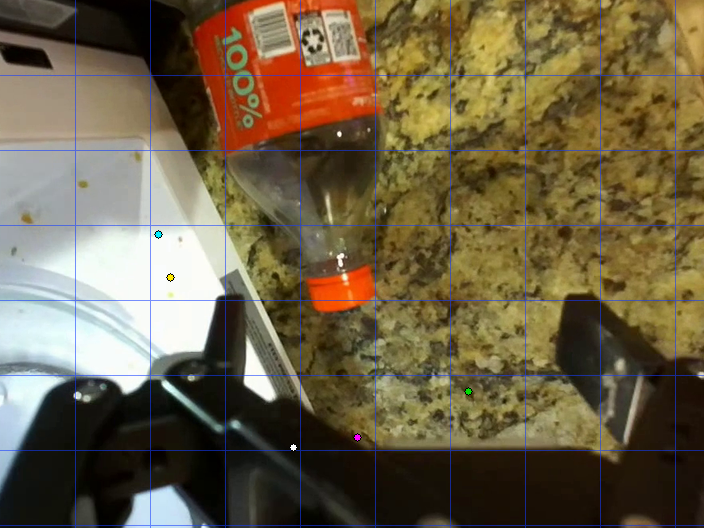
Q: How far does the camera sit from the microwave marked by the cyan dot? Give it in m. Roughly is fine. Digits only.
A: 0.26
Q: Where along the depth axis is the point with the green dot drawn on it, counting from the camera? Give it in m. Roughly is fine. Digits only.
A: 0.30
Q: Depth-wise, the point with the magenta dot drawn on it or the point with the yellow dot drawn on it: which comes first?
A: point with the yellow dot drawn on it
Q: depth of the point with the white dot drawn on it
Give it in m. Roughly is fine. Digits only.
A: 0.09
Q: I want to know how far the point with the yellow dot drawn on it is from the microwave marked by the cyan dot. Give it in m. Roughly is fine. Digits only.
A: 0.02
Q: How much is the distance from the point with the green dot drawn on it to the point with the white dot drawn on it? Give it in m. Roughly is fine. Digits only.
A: 0.23
